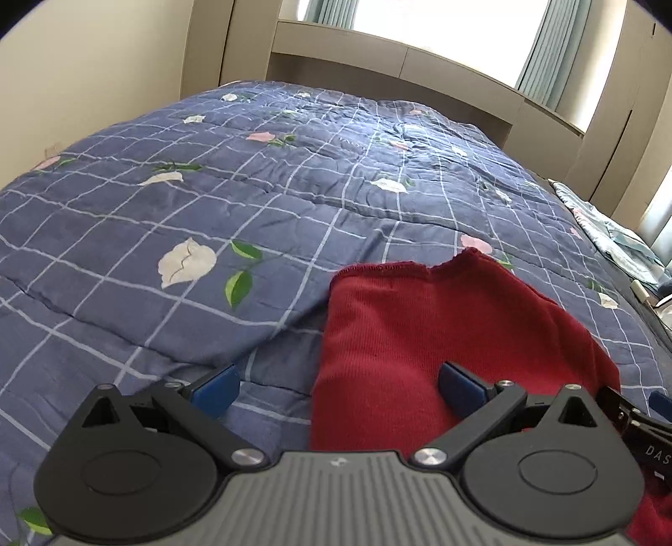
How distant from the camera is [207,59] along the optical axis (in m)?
1.257

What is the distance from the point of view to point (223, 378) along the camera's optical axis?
12.0cm

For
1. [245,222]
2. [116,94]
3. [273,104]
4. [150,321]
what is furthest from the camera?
[116,94]

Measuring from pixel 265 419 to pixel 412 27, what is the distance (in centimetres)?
225.1

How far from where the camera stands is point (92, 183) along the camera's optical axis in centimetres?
25.1

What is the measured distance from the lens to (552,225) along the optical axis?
465 millimetres

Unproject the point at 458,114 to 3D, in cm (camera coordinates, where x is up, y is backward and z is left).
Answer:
(99.2, -145.2, -65.4)

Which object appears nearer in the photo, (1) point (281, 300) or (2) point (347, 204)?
(1) point (281, 300)

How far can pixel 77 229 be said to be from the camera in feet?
0.653

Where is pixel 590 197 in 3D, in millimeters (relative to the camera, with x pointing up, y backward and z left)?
(602, -1448, -1592)

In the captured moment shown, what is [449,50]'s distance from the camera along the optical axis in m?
1.486

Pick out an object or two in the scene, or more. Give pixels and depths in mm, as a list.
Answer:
- folded dark red garment (441, 328): 165 mm
- blue checked quilt (210, 219): 249 mm

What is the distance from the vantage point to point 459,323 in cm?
17.0

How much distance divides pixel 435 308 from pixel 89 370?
0.204 m

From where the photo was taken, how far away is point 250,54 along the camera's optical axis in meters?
1.249

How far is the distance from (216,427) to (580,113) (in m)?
2.232

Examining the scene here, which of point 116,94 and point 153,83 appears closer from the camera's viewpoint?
point 116,94

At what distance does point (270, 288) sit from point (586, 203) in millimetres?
1298
